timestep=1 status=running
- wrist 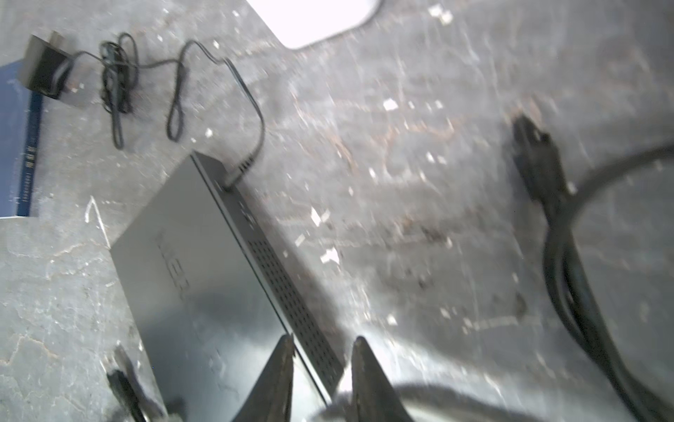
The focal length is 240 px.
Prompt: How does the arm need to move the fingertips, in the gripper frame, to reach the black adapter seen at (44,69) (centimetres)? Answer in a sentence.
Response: Head 29.9 cm to the left, 10.2 cm up and 23.6 cm forward.

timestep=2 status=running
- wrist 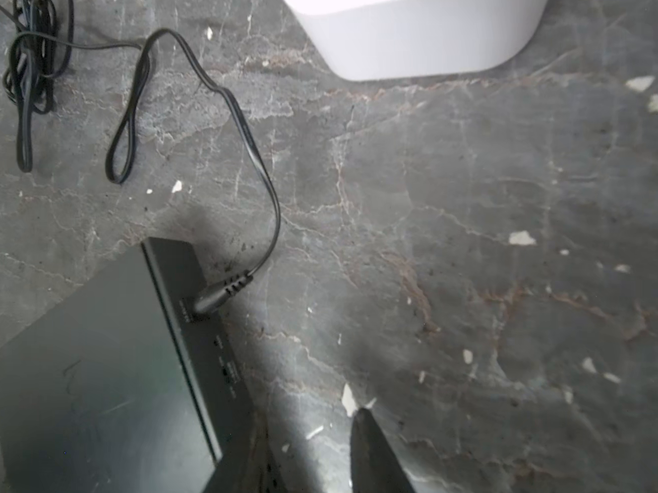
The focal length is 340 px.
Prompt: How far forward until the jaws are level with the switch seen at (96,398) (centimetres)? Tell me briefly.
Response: Around 2.5 cm forward.

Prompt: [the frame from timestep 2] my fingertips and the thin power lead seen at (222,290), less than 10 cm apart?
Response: yes

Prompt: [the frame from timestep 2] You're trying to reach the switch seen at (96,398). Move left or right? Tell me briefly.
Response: My answer: left.

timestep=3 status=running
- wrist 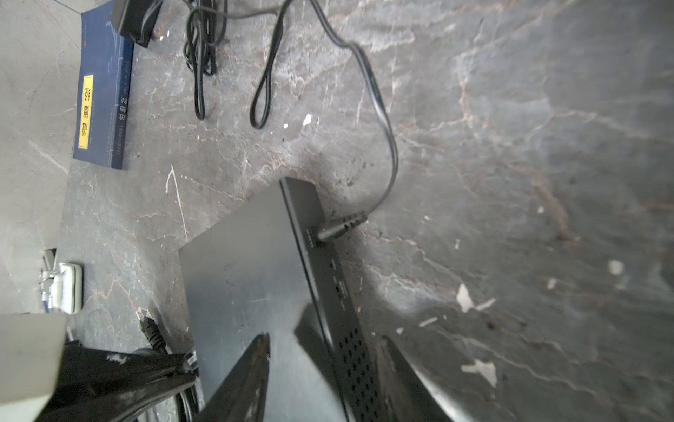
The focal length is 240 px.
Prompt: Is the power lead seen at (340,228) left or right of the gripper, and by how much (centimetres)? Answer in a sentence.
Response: That's 0.9 cm to the right.

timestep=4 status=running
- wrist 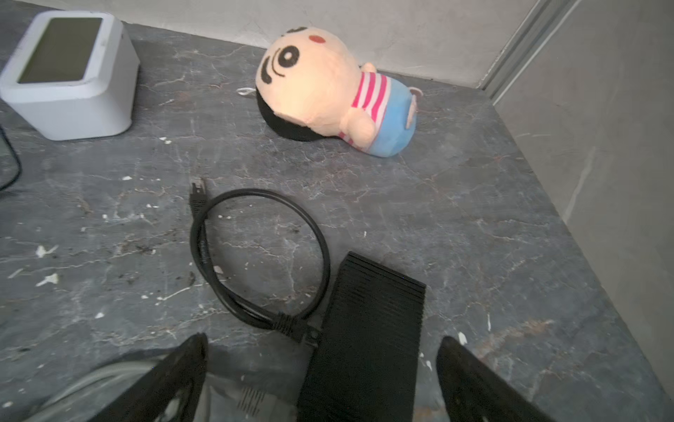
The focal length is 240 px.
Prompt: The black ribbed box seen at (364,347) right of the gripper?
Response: yes

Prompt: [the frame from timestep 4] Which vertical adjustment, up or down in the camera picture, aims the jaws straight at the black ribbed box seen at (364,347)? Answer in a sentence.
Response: Go down to aim at the black ribbed box seen at (364,347).

